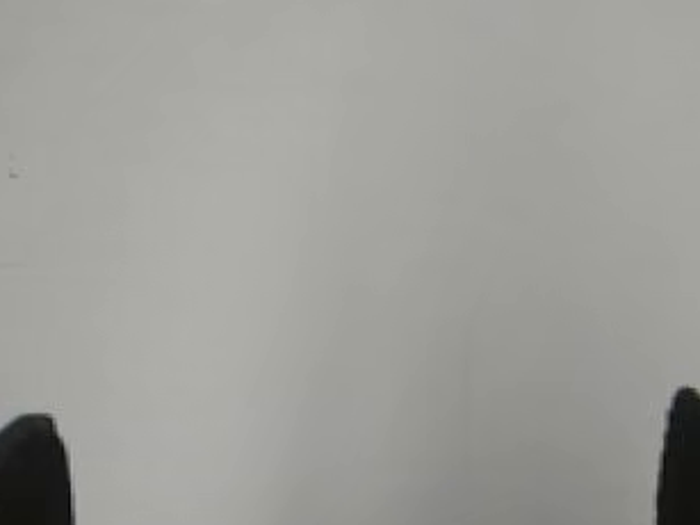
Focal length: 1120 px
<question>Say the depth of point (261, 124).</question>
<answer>16.2 in</answer>
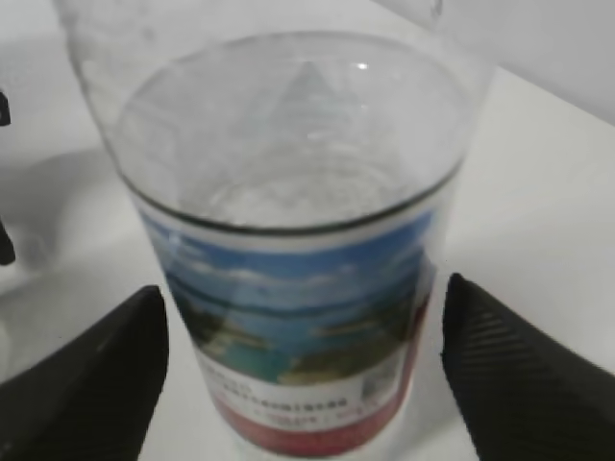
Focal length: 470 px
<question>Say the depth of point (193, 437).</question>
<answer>6.5 in</answer>
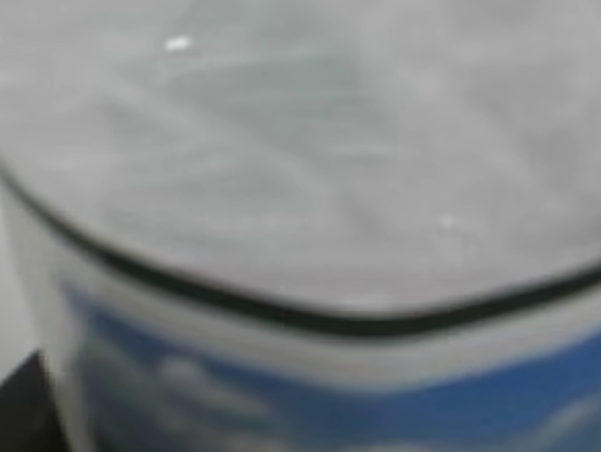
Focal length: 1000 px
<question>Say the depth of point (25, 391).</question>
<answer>3.8 in</answer>
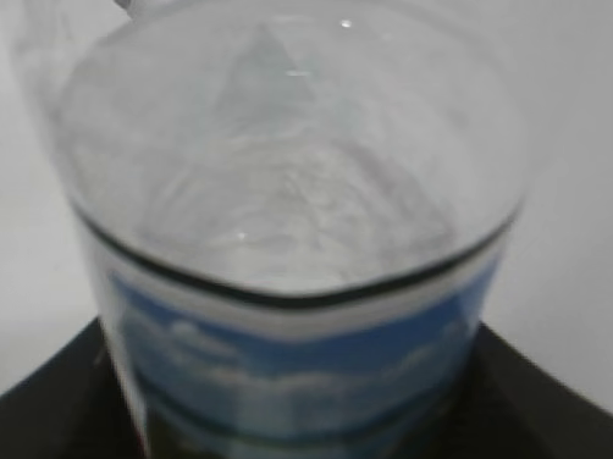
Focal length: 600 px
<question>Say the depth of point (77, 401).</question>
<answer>3.1 in</answer>
